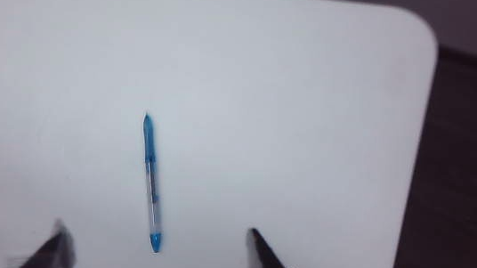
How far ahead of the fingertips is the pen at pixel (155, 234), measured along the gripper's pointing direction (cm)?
20.0 centimetres

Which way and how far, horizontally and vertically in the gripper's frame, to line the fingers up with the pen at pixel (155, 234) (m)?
Left by 0.037 metres / down by 0.263 metres

